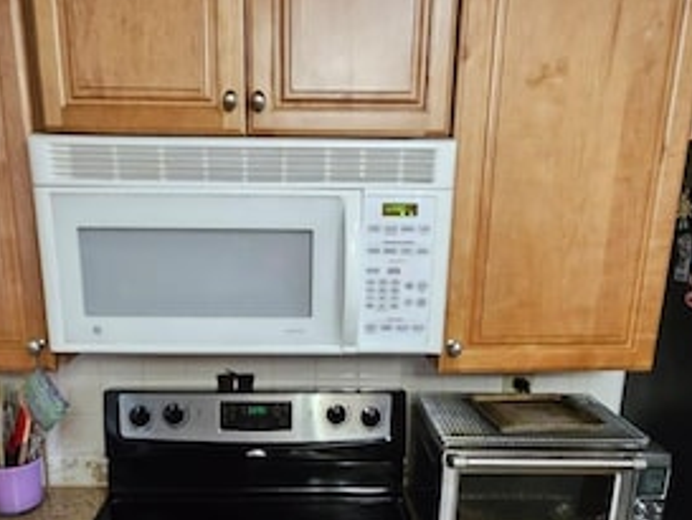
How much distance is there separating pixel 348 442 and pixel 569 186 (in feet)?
2.50

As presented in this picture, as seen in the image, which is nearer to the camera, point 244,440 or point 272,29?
point 272,29

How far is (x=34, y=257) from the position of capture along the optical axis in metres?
1.22

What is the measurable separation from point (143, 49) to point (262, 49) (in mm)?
219

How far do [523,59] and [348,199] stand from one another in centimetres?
41

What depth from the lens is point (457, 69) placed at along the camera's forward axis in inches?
48.8

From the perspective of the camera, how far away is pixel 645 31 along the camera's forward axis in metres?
1.26

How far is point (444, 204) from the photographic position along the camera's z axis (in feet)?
4.07

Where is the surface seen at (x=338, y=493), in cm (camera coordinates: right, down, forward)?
(-2, 60, 147)

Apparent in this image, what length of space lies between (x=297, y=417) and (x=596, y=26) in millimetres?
1022

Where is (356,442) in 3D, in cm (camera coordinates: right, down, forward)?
(2, 47, 148)

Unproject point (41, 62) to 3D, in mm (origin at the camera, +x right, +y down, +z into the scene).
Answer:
(-565, -348, 1185)

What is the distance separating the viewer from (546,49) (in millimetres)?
1251

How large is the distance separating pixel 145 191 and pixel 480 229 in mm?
662

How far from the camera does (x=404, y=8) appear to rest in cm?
123

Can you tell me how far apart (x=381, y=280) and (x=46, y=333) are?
697 millimetres

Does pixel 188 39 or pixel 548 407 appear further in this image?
pixel 548 407

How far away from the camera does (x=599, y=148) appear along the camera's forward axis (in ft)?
4.21

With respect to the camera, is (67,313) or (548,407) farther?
(548,407)

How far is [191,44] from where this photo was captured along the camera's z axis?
121 cm

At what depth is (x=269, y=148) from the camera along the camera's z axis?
3.98ft
